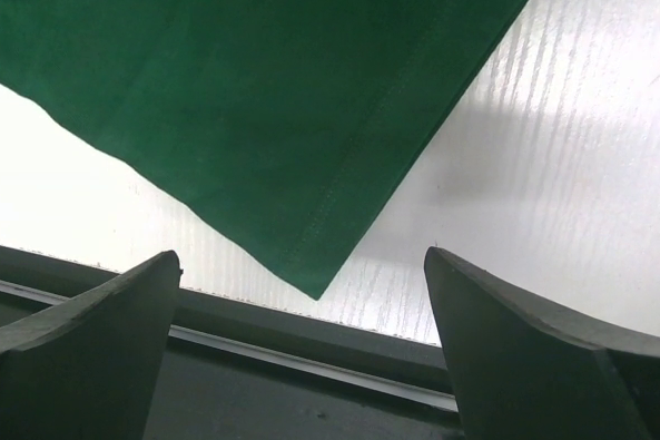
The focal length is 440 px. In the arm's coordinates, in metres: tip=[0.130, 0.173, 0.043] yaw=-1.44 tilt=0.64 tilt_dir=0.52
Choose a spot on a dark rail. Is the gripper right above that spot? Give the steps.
Dark rail: pixel (282, 332)
Where the gripper would land: (322, 229)
Error right in the picture: about -0.020 m
Error up in the picture: about -0.056 m
Picture right, in the arm's axes = (cos(yaw), sin(yaw)) = (cos(-1.44), sin(-1.44)) = (0.130, -0.991)
Picture up, in the arm's axes = (-sin(yaw), cos(yaw)) = (0.991, 0.130)
Move = error right * picture right + error up * picture up = -0.020 * (0.130, -0.991) + (-0.056) * (0.991, 0.130) = (-0.058, 0.013) m
Goal = tip + move = (0.130, 0.173) + (-0.058, 0.013) = (0.072, 0.186) m
Length of the move = sqrt((-0.058)^2 + 0.013^2) = 0.059 m
Lined up (within 0.02 m)? 0.059 >= 0.02, so no
